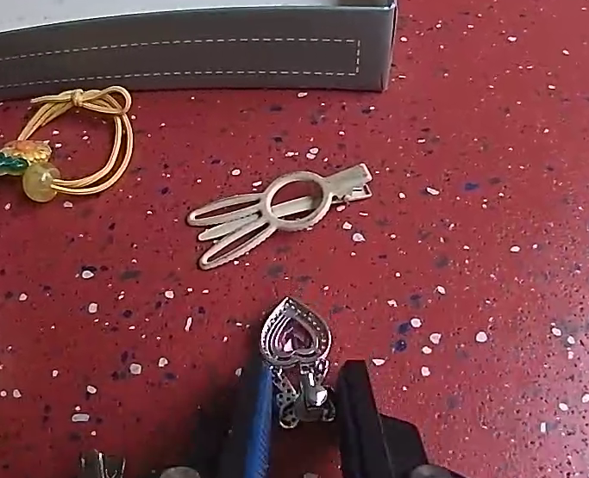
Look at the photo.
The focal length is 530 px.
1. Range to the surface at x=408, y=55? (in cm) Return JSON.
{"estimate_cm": 20.0}
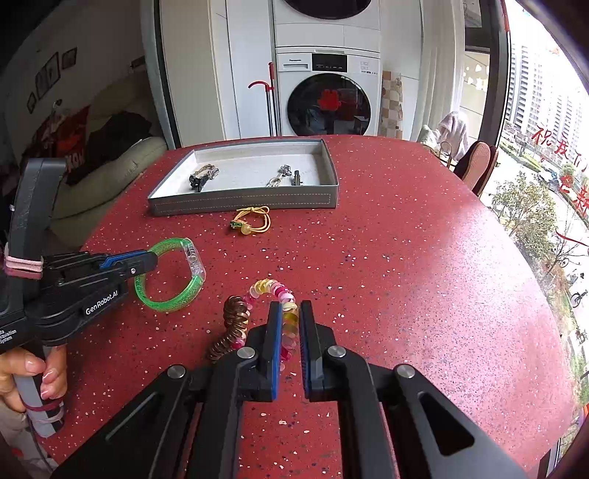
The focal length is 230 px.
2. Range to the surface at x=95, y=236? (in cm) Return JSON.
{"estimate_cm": 31.1}
